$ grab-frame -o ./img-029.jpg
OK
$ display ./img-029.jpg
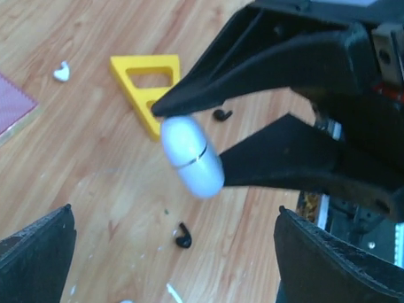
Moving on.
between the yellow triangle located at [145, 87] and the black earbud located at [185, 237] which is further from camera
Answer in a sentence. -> Between the yellow triangle located at [145, 87] and the black earbud located at [185, 237], the object deeper in the scene is the yellow triangle.
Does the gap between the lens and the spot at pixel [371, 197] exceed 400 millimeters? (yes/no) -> No
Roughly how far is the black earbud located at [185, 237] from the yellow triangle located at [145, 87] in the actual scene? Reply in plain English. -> Straight-line distance, the black earbud located at [185, 237] to the yellow triangle located at [145, 87]: 210 millimeters.
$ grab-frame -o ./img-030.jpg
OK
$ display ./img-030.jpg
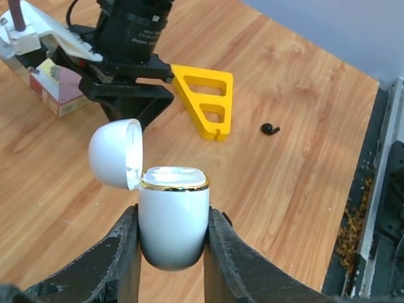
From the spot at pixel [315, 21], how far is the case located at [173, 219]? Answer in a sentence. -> The real-world distance between the spot at pixel [315, 21] and the case located at [173, 219] is approximately 769 millimeters.
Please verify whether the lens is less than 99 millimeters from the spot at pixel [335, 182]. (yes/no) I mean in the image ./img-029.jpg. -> No
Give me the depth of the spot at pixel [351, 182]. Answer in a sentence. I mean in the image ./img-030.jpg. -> Looking through the camera, the spot at pixel [351, 182] is about 543 millimeters away.
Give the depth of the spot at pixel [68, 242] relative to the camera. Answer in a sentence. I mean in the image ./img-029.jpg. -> As far as I can tell, the spot at pixel [68, 242] is 134 millimeters from the camera.
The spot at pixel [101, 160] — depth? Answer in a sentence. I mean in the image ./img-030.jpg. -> The z-distance from the camera to the spot at pixel [101, 160] is 113 millimeters.
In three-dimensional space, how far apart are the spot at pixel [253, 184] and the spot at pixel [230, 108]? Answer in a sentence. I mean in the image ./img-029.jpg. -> Going straight from the spot at pixel [253, 184] to the spot at pixel [230, 108] covers 339 millimeters.
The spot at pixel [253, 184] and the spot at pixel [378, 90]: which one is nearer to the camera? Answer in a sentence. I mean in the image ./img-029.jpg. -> From the camera's viewpoint, the closer of the spot at pixel [253, 184] and the spot at pixel [378, 90] is the spot at pixel [378, 90].
